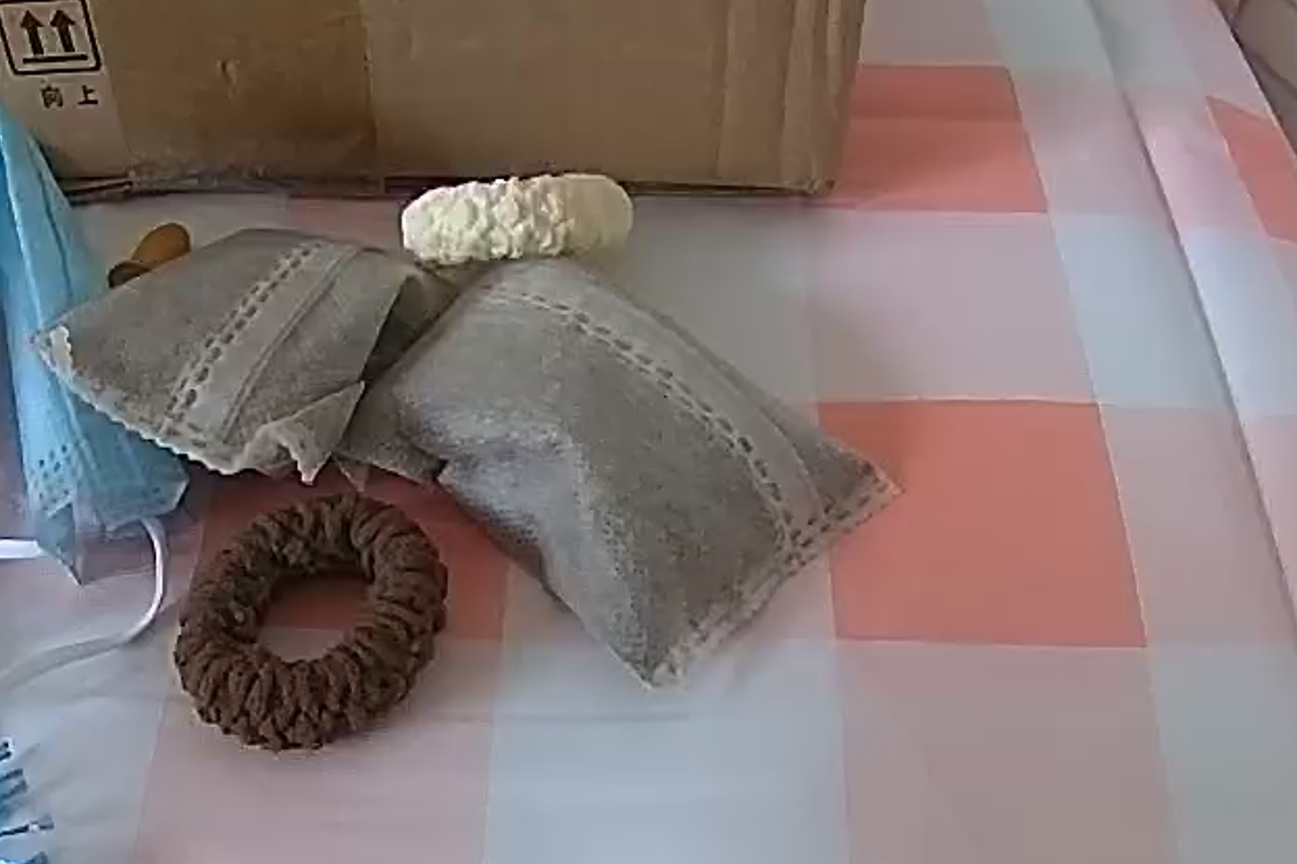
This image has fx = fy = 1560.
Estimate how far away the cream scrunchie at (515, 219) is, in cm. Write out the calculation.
Actual size ≈ 4.5 cm
Edges: (400, 231), (634, 209)
Size in pixels = √((634 − 400)² + (231 − 209)²) = 235 px
Distance = focal length × actual size / size in pixels = 1560 × 4.5 / 235 = 29.9 cm
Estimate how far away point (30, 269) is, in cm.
26.1
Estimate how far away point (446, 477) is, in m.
0.273
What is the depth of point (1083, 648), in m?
0.256
